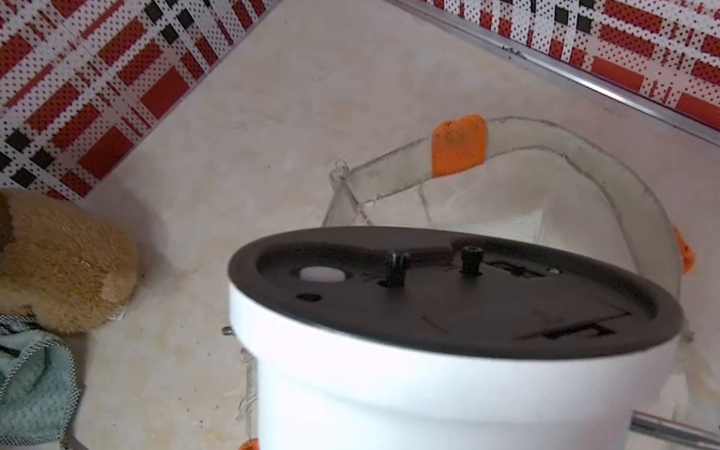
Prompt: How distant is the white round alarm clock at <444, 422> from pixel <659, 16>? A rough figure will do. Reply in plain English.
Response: My estimate is 57 centimetres.

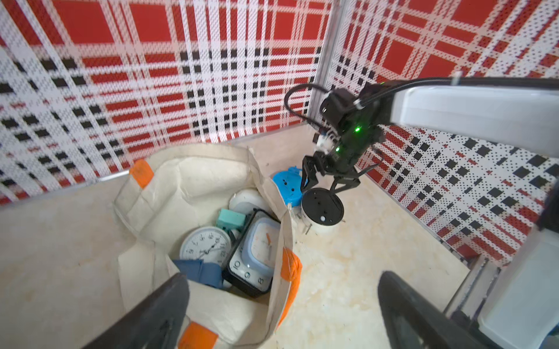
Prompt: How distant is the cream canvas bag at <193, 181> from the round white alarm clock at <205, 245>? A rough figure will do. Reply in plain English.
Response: My estimate is 13 centimetres.

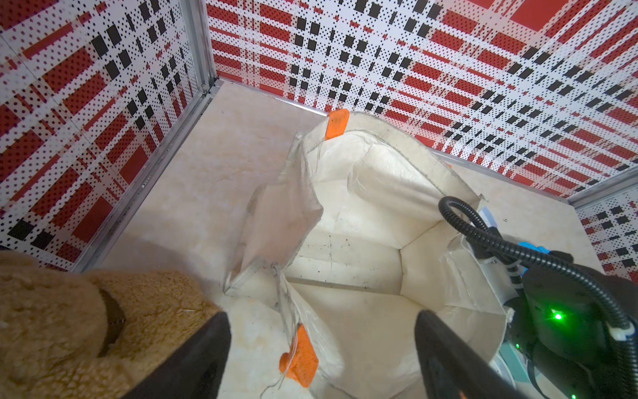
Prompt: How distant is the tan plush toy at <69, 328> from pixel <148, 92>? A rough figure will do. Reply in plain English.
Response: My estimate is 42 centimetres.

